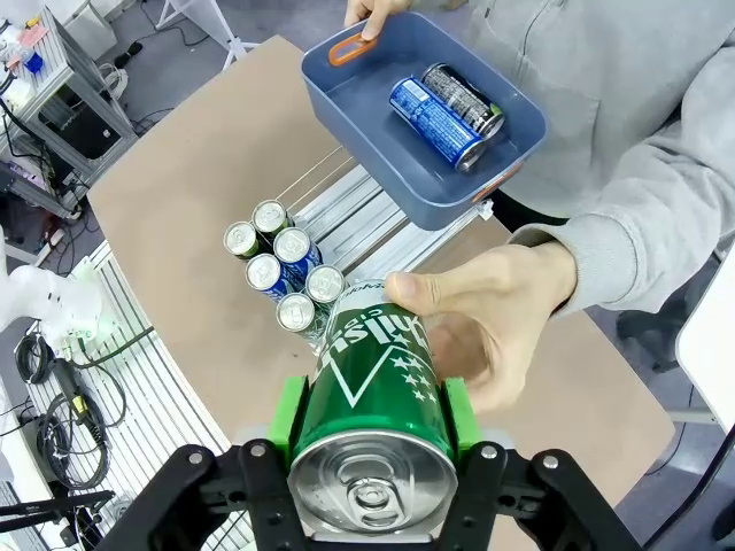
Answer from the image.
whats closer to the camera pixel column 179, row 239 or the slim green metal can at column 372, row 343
The slim green metal can at column 372, row 343, by the look of it.

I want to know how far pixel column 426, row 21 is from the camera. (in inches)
Somewhere near 18.5 in.

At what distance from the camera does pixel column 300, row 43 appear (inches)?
It's 75.0 in away.

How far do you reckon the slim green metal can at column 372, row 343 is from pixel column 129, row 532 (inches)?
approx 3.7 in

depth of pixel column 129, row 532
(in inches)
Pixel column 129, row 532 sits about 2.7 in away.

